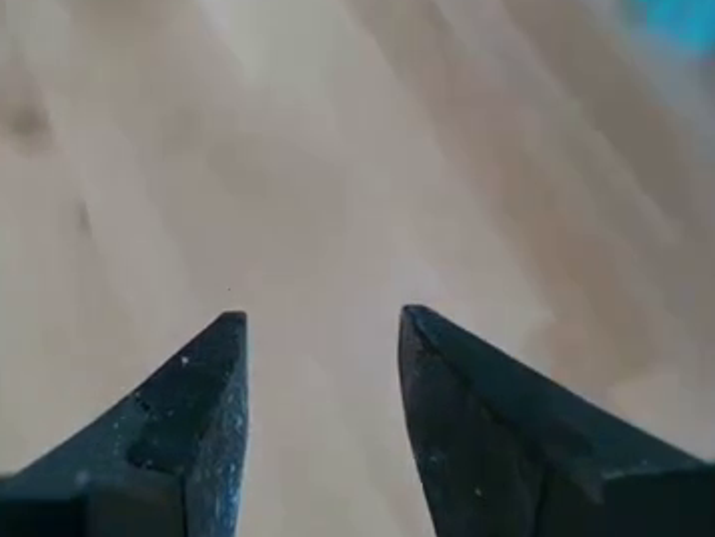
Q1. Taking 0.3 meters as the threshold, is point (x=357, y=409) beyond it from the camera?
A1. yes

